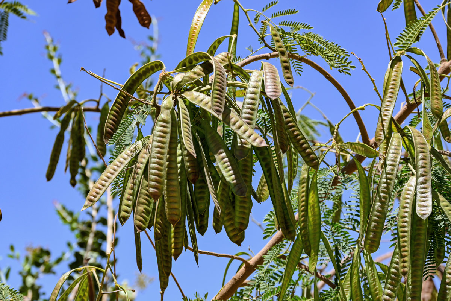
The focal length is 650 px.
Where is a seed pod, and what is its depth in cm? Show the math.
Position in the image: (383, 195)
Opposite edges: (369, 253), (398, 133)
Size in pixels = √((398 - 369)² + (253 - 133)²) = 123 px
Real size ≈ 13.6 cm
Depth = focal length · real size / size in pixels = 650 · 13.6 / 123 = 71.9 cm
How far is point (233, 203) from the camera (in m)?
0.712
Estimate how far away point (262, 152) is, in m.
0.707
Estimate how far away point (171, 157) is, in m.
0.640
